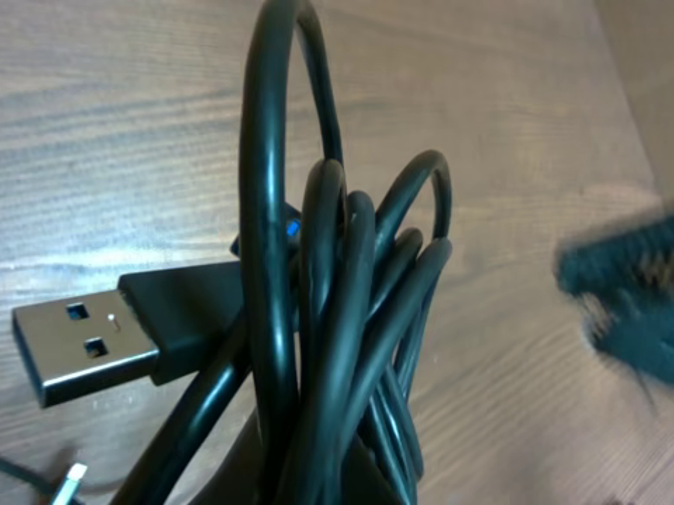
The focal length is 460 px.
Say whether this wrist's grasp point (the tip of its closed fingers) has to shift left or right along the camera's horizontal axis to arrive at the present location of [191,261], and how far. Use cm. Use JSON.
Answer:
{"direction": "left", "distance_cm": 9.7}

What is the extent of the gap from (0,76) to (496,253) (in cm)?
47.3

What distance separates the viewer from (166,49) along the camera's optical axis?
1.128 feet

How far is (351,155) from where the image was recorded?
42.8 cm

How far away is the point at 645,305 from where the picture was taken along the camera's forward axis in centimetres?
12.5

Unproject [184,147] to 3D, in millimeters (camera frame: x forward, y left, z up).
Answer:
(335, 114, 78)

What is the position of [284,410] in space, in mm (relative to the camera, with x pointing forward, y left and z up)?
(71, 8, -25)

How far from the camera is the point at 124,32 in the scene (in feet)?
1.075

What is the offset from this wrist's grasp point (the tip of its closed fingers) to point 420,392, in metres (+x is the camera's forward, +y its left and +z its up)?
(0.316, -0.081, -0.091)

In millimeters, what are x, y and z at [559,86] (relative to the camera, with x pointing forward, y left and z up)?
(700, -332, 249)

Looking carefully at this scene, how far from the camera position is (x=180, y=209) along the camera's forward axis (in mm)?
322

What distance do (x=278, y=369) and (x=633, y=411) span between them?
2.255 feet

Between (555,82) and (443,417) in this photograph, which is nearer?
(443,417)

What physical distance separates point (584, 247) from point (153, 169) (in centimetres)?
27.2

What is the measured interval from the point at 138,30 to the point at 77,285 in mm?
199

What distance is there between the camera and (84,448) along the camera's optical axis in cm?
25.7

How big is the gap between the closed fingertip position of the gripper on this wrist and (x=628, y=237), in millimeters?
129

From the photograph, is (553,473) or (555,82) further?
(555,82)

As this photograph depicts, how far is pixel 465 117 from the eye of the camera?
0.545 m

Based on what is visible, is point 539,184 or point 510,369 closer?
point 510,369

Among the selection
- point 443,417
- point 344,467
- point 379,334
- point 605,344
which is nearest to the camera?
point 344,467

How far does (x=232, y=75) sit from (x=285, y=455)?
0.363 metres

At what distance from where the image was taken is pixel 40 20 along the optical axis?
295 mm

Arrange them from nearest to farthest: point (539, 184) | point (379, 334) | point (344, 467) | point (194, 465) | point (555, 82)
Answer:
point (344, 467) → point (379, 334) → point (194, 465) → point (539, 184) → point (555, 82)

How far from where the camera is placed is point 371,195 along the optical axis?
431 millimetres

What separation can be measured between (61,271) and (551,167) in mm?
594

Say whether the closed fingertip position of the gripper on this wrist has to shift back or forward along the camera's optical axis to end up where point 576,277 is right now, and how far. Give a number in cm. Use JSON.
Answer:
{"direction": "forward", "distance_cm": 7.0}
